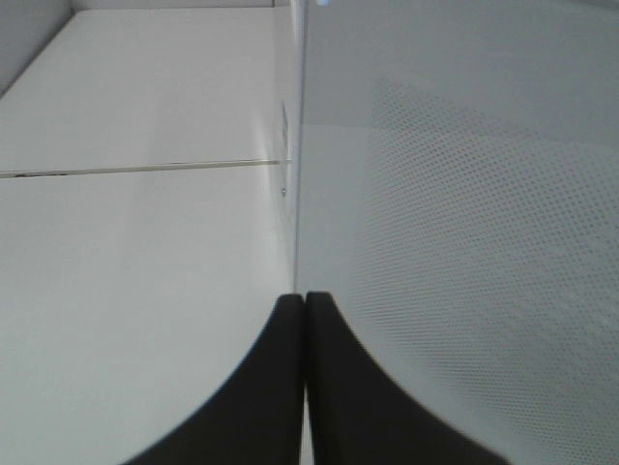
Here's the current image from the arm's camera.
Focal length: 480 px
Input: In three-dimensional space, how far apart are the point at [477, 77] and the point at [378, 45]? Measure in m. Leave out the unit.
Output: 0.043
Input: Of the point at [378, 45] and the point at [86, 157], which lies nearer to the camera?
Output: point at [378, 45]
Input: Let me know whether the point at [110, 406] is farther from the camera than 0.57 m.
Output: no
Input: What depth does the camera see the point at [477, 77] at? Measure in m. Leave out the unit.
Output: 0.167
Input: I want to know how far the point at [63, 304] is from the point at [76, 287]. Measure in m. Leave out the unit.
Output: 0.019
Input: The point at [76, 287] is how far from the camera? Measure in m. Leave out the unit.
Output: 0.387
